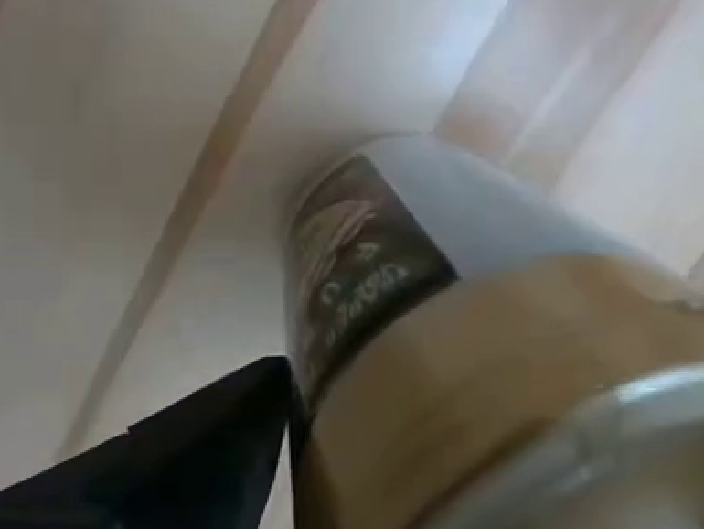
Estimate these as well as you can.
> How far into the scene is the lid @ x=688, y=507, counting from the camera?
~5.6 cm.
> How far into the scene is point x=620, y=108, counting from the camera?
~15.2 cm.
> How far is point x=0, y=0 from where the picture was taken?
~13.2 cm.
